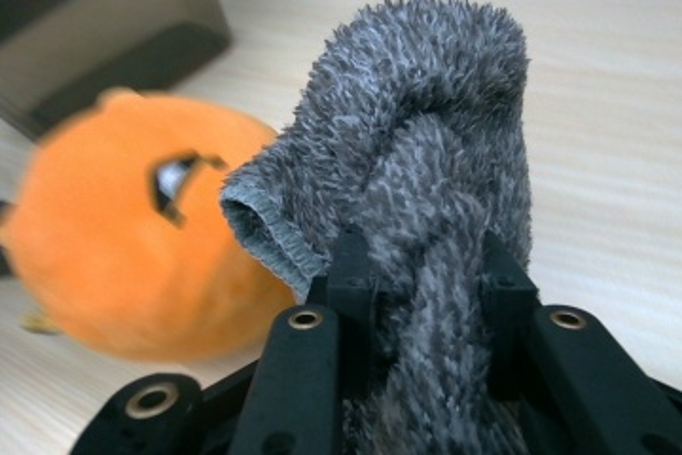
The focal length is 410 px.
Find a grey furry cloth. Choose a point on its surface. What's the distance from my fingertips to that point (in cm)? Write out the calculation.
Where the fingertips would meet: pixel (410, 251), depth ≈ 11.2 cm
Grey furry cloth: pixel (396, 160), depth ≈ 8.5 cm
Ahead = object depth − fingertip depth = 8.5 − 11.2 = -2.7 cm
Right of the fingertips ≈ -0.5 cm
Down from the fingertips ≈ -2.0 cm
Distance = √(ahead² + right² + down²) = √((-2.7)² + (-0.5)² + (-2.0)²) = 3.4 cm
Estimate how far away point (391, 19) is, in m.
0.098
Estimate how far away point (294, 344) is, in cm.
6.4
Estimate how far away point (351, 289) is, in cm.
7.0
